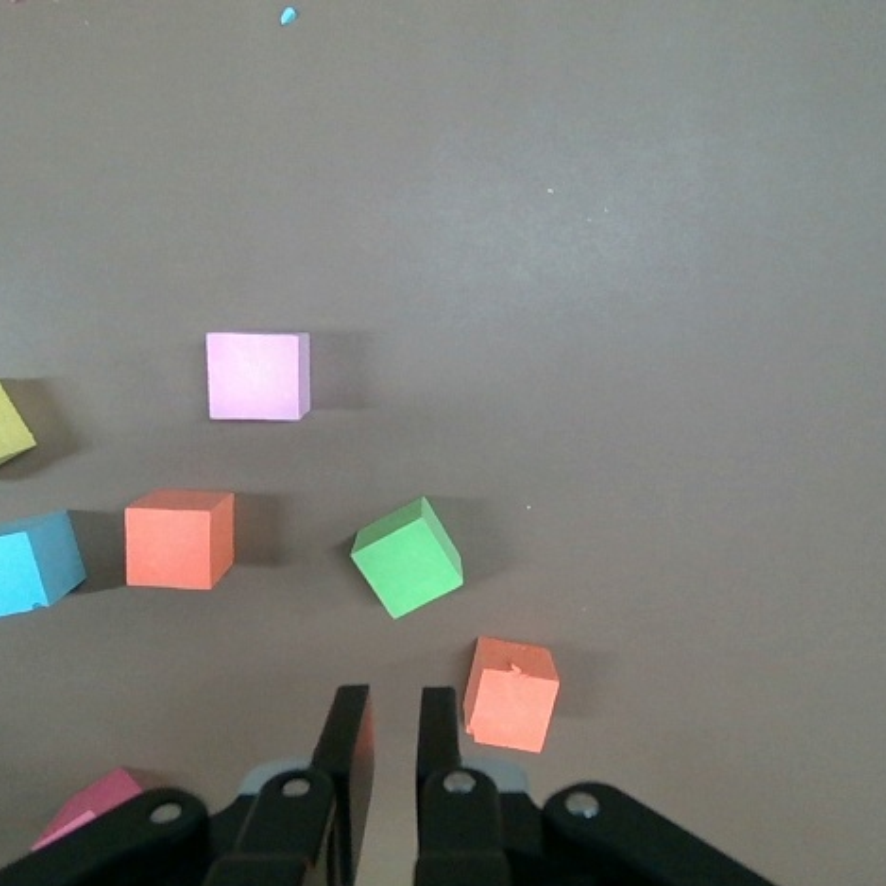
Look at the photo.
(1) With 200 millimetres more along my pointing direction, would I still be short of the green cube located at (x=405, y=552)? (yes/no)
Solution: Yes
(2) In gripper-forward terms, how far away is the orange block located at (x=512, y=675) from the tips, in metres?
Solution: 0.370 metres from the fingertips.
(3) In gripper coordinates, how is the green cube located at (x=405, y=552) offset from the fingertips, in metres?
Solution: The gripper should go 0.014 metres left, 0.052 metres down and 0.361 metres forward.
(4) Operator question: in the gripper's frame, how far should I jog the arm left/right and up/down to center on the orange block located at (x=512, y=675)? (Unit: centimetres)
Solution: Move 6.6 centimetres right and 14.9 centimetres down.
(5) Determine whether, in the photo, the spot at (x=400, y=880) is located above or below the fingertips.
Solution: In the photo, the spot at (x=400, y=880) is below the fingertips.
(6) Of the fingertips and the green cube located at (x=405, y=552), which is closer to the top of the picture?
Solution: The green cube located at (x=405, y=552) is closer to the top edge than the fingertips.
